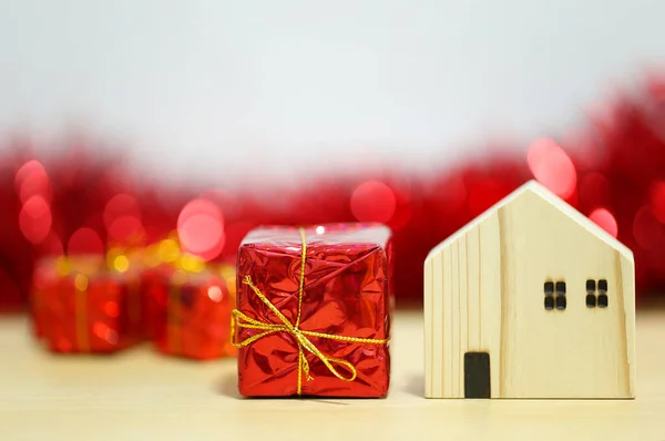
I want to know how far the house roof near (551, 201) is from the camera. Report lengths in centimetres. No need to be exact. From the lens, the house roof near (551, 201) is about 35 centimetres away.
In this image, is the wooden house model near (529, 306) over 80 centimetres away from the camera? no
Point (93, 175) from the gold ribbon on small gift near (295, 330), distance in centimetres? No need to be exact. A string stretched from point (93, 175) to the gold ribbon on small gift near (295, 330) would measure 16 centimetres.
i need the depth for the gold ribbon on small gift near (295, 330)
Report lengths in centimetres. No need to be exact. The gold ribbon on small gift near (295, 330) has a depth from the camera of 35 centimetres.
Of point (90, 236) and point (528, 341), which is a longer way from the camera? Of point (90, 236) and point (528, 341), the one with the larger depth is point (90, 236).
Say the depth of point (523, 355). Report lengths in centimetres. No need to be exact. Point (523, 355) is at a depth of 35 centimetres.
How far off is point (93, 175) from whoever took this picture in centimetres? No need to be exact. The camera sees point (93, 175) at a depth of 48 centimetres.
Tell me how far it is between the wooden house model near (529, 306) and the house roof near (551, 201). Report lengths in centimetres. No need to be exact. The straight-line distance between the wooden house model near (529, 306) and the house roof near (551, 201) is 3 centimetres.
